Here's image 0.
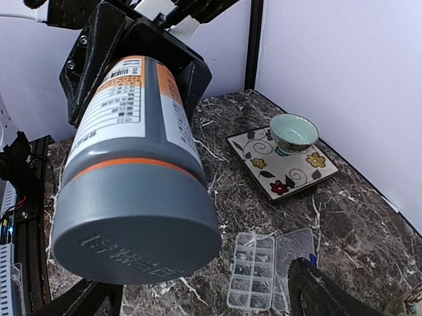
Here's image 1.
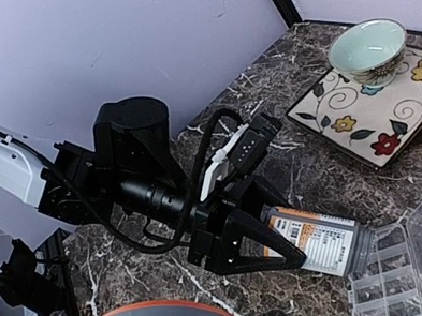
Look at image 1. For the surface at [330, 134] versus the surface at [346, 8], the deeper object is the surface at [346, 8].
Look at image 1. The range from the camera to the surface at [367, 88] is 50.2 centimetres.
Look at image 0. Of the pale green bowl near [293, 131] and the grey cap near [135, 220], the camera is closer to the grey cap.
